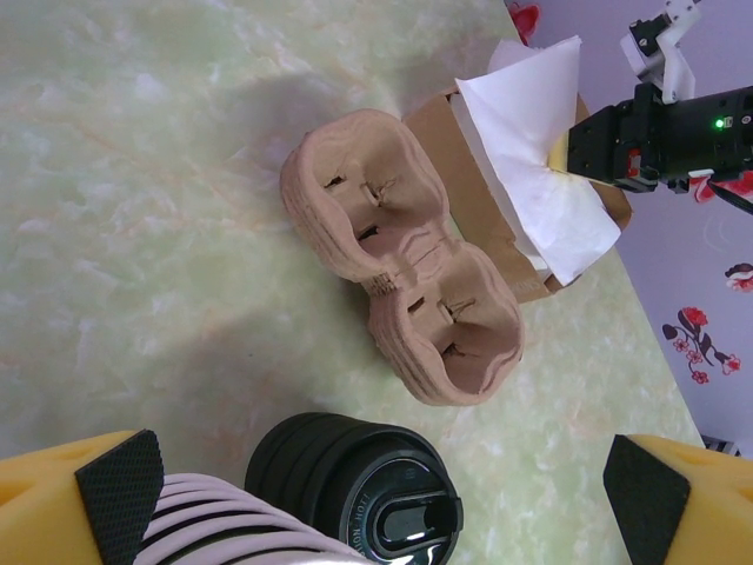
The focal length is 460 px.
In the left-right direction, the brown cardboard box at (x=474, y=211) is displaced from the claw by eight centimetres to the right.
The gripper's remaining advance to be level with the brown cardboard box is thirty-three centimetres.
